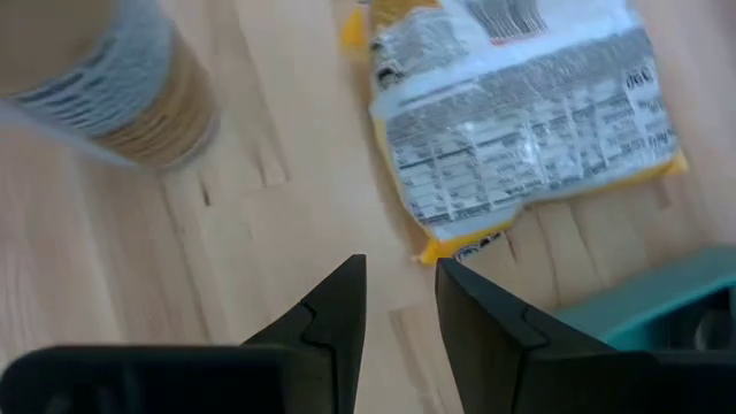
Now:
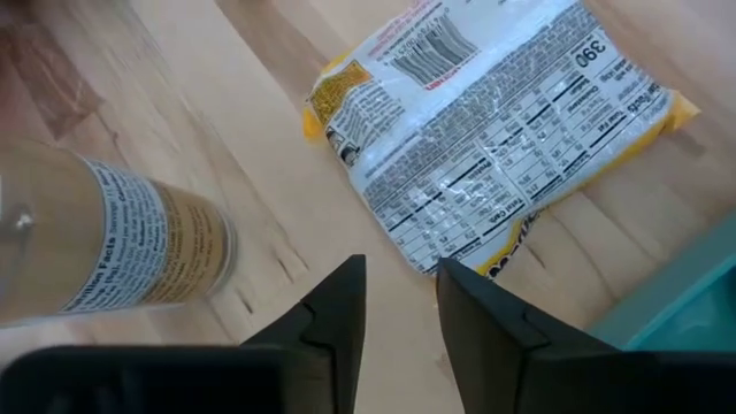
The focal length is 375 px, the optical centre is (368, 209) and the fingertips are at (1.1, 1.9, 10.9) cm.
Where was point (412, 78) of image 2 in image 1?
[480, 27]
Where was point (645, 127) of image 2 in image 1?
[655, 162]
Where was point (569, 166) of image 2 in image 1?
[588, 169]
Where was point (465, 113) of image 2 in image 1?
[523, 80]
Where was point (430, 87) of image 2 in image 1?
[496, 43]
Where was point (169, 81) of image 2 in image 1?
out of view
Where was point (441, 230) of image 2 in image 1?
[454, 184]
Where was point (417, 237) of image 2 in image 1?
[427, 183]
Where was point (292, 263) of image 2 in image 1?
[272, 171]
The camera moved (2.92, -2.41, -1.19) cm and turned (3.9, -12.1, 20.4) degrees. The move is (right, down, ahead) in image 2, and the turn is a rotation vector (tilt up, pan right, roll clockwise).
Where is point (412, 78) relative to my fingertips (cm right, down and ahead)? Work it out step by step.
In image 1: (480, 27)
Lens distortion: small
With the camera's turn undone = (480, 27) rotated by (-3.9, 12.1, -20.4) degrees = (494, 4)
Parallax in x = 494 - 412 = 82 px
Pixels from centre = 494 - 368 = 126 px
Depth = (focal length * move right - pixels from centre * move ahead) / parallax = (375 * 2.92 - 126 * (-1.19)) / 82 = (1095 - (-149.94)) / 82 = 1244.94 / 82 = 15.2 cm
Right of the camera = (x - centre x) * depth / focal length = (412 - 368) * 15.2 / 375 = 1.8 cm
Down from the camera = (y - centre y) * depth / focal length = (78 - 209) * 15.2 / 375 = -5.3 cm
Offset = (right, down, depth) - fingertips = (1.8, -5.3, 15.2) - (1.1, 1.9, 10.9) = (0.7, -7.2, 4.3) cm
If I closed now, would that point be between the fingertips? no
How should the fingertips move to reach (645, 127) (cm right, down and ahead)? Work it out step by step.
In image 1: (655, 162)
Lens distortion: small
With the camera's turn undone = (655, 162) rotated by (-3.9, 12.1, -20.4) degrees = (758, 49)
Parallax in x = 758 - 645 = 113 px
Pixels from centre = 758 - 368 = 390 px
Depth = (focal length * move right - pixels from centre * move ahead) / parallax = (375 * 2.92 - 390 * (-1.19)) / 113 = (1095 - (-464.1)) / 113 = 1559.1 / 113 = 13.8 cm
Right of the camera = (x - centre x) * depth / focal length = (645 - 368) * 13.8 / 375 = 10.2 cm
Down from the camera = (y - centre y) * depth / focal length = (127 - 209) * 13.8 / 375 = -3.0 cm
Offset = (right, down, depth) - fingertips = (10.2, -3.0, 13.8) - (1.1, 1.9, 10.9) = (9.1, -4.9, 2.9) cm
If I closed now, would that point be between the fingertips? no
